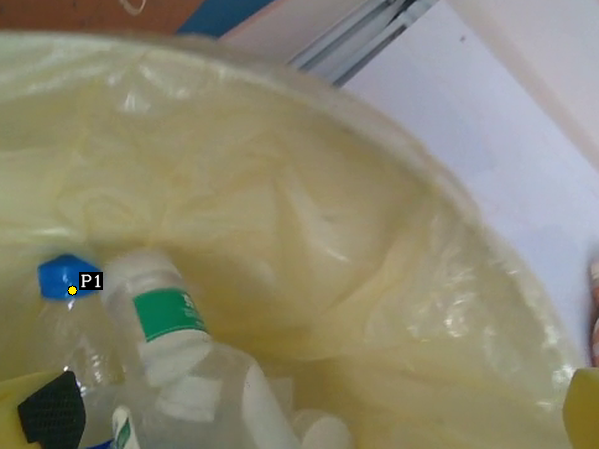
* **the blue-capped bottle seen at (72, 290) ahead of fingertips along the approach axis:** 13.0 centimetres.
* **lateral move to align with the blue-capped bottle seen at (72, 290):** Left: 12.3 centimetres.
